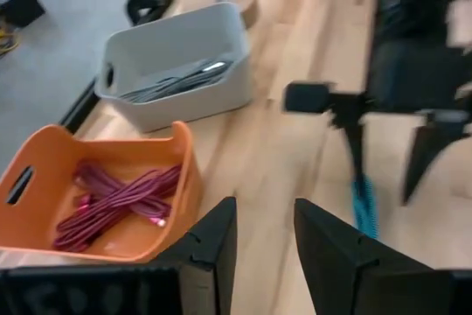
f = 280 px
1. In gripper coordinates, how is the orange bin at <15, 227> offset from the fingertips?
Left: 25.1 centimetres, down: 11.3 centimetres, forward: 15.7 centimetres
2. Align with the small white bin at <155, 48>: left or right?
Left
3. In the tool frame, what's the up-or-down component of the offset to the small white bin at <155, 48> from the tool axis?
Up: 6.9 centimetres
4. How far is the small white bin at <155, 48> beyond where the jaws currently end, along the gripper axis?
36.8 centimetres
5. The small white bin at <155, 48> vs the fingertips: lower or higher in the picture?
Higher
